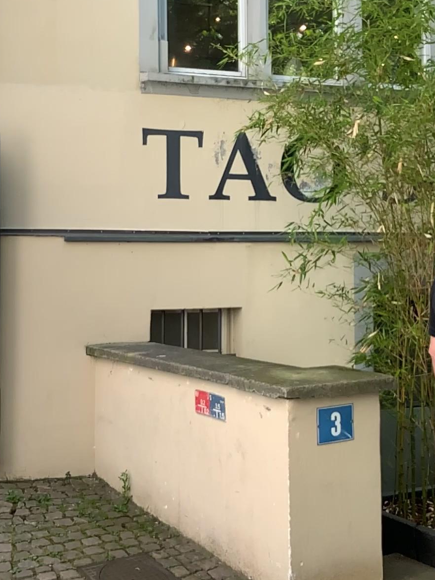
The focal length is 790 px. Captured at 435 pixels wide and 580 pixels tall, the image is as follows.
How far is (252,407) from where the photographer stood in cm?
361

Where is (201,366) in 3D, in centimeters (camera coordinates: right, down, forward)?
(-9, 40, 415)

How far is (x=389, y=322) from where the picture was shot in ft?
14.4

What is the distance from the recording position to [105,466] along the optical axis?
5049 mm

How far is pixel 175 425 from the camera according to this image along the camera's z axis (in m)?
4.27

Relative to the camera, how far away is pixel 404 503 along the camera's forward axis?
443cm

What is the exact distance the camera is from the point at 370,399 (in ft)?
11.9

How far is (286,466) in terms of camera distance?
344 cm

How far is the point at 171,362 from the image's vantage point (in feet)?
14.4

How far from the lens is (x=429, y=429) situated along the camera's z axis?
436cm
